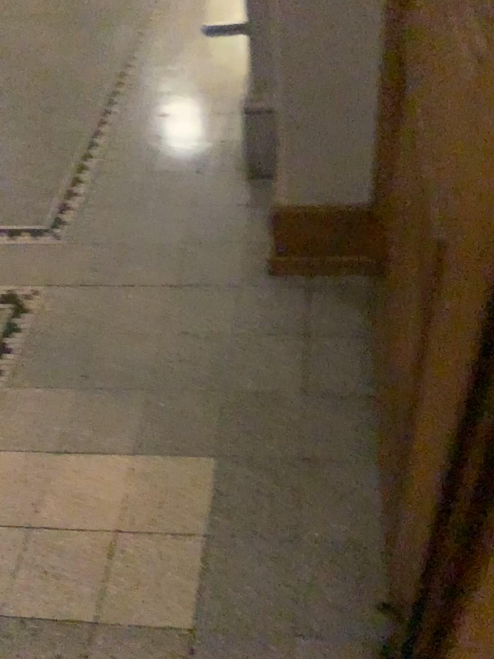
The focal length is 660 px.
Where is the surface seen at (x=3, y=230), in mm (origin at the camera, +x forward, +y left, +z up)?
(2294, 840, 341)

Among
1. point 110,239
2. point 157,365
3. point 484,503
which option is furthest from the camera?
point 110,239

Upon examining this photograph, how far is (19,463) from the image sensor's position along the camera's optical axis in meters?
1.61

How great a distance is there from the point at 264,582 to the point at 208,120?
1.91m

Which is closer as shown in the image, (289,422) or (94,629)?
(94,629)

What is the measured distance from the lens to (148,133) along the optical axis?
266cm

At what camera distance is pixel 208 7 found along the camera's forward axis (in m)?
3.48

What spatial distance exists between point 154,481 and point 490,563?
751 mm

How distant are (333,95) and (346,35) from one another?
5.6 inches

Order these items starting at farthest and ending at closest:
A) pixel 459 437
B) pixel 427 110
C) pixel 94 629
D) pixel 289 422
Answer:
1. pixel 289 422
2. pixel 94 629
3. pixel 427 110
4. pixel 459 437

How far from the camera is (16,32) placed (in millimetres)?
3484

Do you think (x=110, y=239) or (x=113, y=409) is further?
(x=110, y=239)

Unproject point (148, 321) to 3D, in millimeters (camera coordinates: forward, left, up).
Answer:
(1920, 286, 23)

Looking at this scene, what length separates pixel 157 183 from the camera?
241cm

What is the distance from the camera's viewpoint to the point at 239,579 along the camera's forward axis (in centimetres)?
137

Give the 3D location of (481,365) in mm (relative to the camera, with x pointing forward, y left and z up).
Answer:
(553, -195, -30)

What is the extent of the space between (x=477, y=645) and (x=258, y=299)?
1.06m

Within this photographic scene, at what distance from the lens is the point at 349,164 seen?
178 centimetres

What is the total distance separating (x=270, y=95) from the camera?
1.97m

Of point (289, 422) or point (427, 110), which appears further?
point (289, 422)

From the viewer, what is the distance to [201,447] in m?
1.60

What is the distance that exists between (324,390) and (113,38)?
2.44 meters

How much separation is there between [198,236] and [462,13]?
5.35 feet
